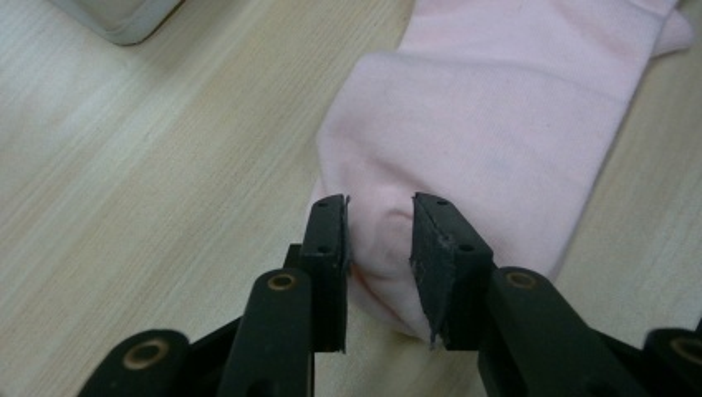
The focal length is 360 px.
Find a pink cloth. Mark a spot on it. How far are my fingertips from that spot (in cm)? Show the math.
Where the fingertips would meet: at (381, 222), depth ~ 11.4 cm
Pink cloth: at (474, 118), depth ~ 11.2 cm
Forward = object depth - fingertip depth = 11.2 - 11.4 = -0.2 cm
Right of the fingertips ~ 2.9 cm
Down from the fingertips ~ -3.3 cm
Total distance = sqrt(forward**2 + right**2 + down**2) = sqrt((-0.2)**2 + 2.9**2 + (-3.3)**2) = 4.4 cm
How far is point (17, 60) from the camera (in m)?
0.181
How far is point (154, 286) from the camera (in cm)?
13.1
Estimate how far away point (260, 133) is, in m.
0.144
